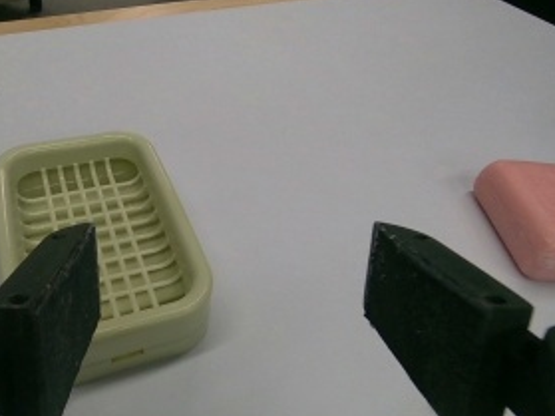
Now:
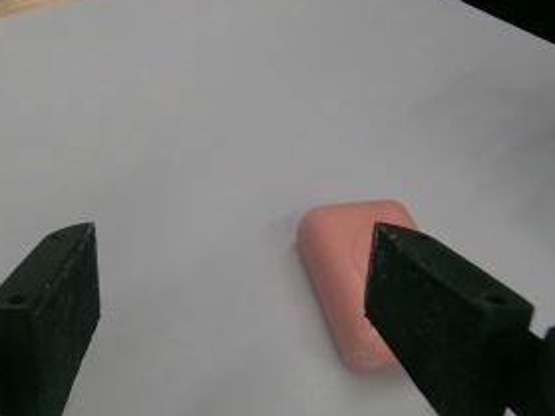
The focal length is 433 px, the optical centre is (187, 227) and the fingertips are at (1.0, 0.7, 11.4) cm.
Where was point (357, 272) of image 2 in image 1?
[541, 205]
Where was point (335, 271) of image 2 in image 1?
[522, 204]
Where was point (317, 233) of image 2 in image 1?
[502, 179]
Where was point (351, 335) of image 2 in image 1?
[537, 242]
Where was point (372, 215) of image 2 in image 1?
[549, 173]
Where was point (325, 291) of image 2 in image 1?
[509, 219]
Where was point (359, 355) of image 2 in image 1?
[544, 256]
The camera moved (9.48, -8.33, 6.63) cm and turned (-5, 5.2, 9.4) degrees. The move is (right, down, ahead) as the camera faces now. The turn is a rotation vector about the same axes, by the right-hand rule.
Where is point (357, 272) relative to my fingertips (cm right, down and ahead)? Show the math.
In image 1: (541, 205)
Lens distortion: small
Corrected for the turn = (541, 205) rotated by (5, -5.2, -9.4) degrees = (473, 118)
Parallax in y = 118 − 272 = -154 px
Pixels from centre = 118 − 227 = -109 px
Depth = (focal length × move down − pixels from centre × move ahead) / parallax = (433 × (-8.33) − (-109) × 6.63) / (-154) = (-3606.89 − (-722.67)) / (-154) = -2884.22 / (-154) = 18.7 cm
Right of the camera = (x − centre x) × depth / focal length = (357 − 187) × 18.7 / 433 = 7.3 cm
Down from the camera = (y − centre y) × depth / focal length = (272 − 227) × 18.7 / 433 = 1.9 cm
From the fingertips = (right, down, depth) − fingertips = (7.3, 1.9, 18.7) − (1.0, 0.7, 11.4) = (6.3, 1.2, 7.3) cm
If I closed now, would that point be between the fingertips? no
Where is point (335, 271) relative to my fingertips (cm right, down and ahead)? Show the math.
In image 1: (522, 204)
Lens distortion: small
Corrected for the turn = (522, 204) rotated by (5, -5.2, -9.4) degrees = (457, 120)
Parallax in y = 120 − 271 = -151 px
Pixels from centre = 120 − 227 = -107 px
Depth = (focal length × move down − pixels from centre × move ahead) / parallax = (433 × (-8.33) − (-107) × 6.63) / (-151) = (-3606.89 − (-709.41)) / (-151) = -2897.48 / (-151) = 19.2 cm
Right of the camera = (x − centre x) × depth / focal length = (335 − 187) × 19.2 / 433 = 6.6 cm
Down from the camera = (y − centre y) × depth / focal length = (271 − 227) × 19.2 / 433 = 2.0 cm
From the fingertips = (right, down, depth) − fingertips = (6.6, 2.0, 19.2) − (1.0, 0.7, 11.4) = (5.6, 1.3, 7.8) cm
If I closed now, would that point be between the fingertips? no
